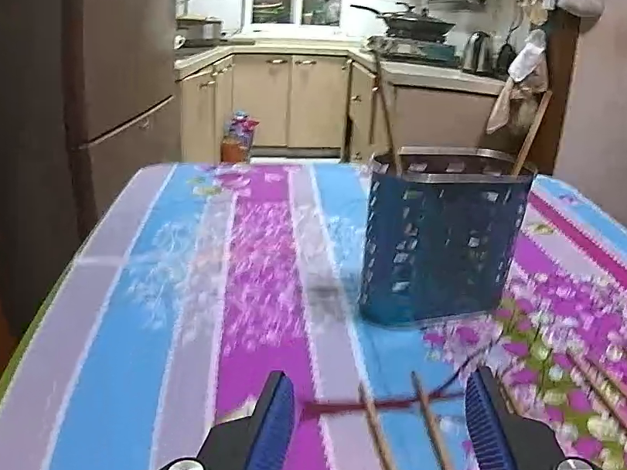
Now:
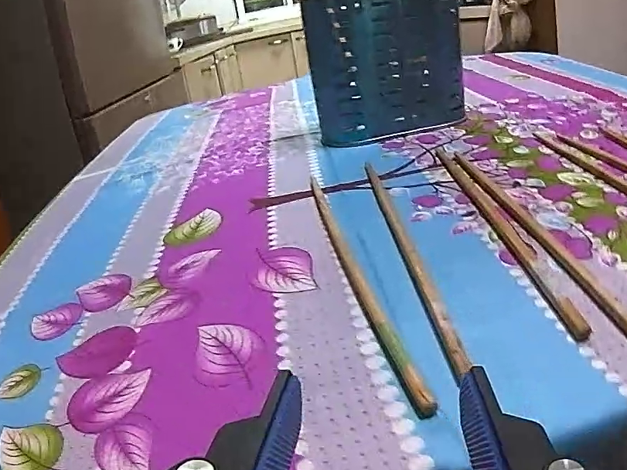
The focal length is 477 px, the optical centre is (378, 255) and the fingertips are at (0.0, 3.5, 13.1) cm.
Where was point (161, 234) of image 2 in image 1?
[205, 427]
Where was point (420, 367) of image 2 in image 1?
out of view
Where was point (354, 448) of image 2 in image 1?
out of view
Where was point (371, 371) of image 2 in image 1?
out of view
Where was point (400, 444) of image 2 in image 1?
out of view
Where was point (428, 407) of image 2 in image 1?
out of view
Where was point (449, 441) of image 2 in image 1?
out of view
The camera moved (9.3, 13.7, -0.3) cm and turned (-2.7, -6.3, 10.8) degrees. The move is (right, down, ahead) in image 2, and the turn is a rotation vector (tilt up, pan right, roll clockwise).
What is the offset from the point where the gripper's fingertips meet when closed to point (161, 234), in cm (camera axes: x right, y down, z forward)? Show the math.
In image 1: (205, 427)
Lens distortion: too large to triangulate
Estimated depth ≈ 32.2 cm
Right of the camera ≈ -15.7 cm
Down from the camera ≈ -1.5 cm
From the fingertips = (right, down, depth) − fingertips = (-15.7, -1.5, 32.2) − (0.0, 3.5, 13.1) = (-15.7, -5.0, 19.1) cm
If I closed now, would that point be between the fingertips? no
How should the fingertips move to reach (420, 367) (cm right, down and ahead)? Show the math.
In image 1: out of view, so can't triangulate
Estimated depth ≈ 18.3 cm
Right of the camera = (x − centre x) × depth / focal length = (420 − 378) × 18.3 / 477 = 1.6 cm
Down from the camera = (y − centre y) × depth / focal length = (367 − 255) × 18.3 / 477 = 4.3 cm
From the fingertips = (right, down, depth) − fingertips = (1.6, 4.3, 18.3) − (0.0, 3.5, 13.1) = (1.6, 0.8, 5.2) cm
If I closed now, would that point be between the fingertips? no
